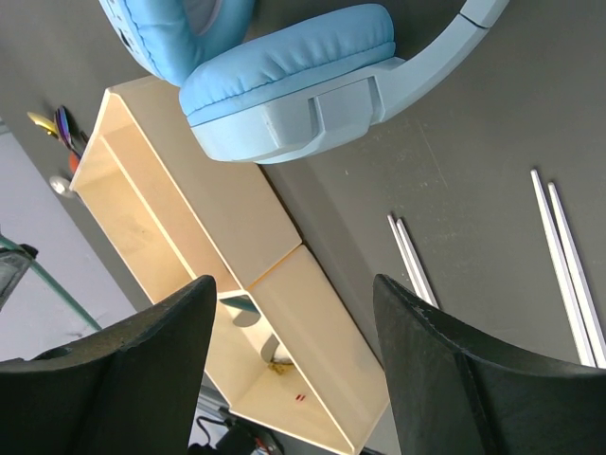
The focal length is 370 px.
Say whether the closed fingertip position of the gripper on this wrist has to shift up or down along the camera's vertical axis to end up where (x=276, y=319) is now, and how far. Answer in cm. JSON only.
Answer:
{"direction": "down", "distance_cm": 4.6}

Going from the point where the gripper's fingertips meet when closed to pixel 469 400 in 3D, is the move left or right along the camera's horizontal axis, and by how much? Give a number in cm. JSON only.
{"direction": "right", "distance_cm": 3.3}

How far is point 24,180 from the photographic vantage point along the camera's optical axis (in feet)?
2.64

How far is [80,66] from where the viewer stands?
0.42m

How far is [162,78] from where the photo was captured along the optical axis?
210mm

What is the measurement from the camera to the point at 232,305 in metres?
0.43

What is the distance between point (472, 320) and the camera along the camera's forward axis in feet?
0.82

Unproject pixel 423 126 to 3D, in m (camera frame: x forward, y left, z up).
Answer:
(0.203, -0.066, 0.057)

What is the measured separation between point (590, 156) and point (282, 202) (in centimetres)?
20.8

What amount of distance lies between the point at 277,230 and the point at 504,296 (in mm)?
164

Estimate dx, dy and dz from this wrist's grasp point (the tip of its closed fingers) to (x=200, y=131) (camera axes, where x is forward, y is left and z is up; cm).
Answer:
(4.2, 4.9, 7.1)

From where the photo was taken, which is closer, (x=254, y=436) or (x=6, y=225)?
(x=254, y=436)

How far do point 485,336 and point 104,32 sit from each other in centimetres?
41.6

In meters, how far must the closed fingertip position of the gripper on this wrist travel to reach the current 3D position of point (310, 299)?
0.15

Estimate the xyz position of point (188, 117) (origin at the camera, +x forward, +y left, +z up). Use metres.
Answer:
(0.192, 0.059, 0.059)

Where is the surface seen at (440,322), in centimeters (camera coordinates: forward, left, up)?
(9.4, -3.5, -2.4)

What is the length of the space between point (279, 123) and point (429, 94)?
3.68 inches

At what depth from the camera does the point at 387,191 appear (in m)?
0.24

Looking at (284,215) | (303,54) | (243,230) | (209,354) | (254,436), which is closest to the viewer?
(303,54)

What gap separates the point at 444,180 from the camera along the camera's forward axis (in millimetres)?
211

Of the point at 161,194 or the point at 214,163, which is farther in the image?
the point at 161,194

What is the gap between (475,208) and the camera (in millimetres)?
208

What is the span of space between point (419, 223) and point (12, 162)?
910mm

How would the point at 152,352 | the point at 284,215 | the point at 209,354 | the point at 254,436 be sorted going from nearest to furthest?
the point at 152,352 → the point at 284,215 → the point at 209,354 → the point at 254,436

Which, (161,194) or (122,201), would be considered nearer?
(161,194)

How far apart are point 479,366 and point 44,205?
3.200 ft

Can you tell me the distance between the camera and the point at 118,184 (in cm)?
41.2
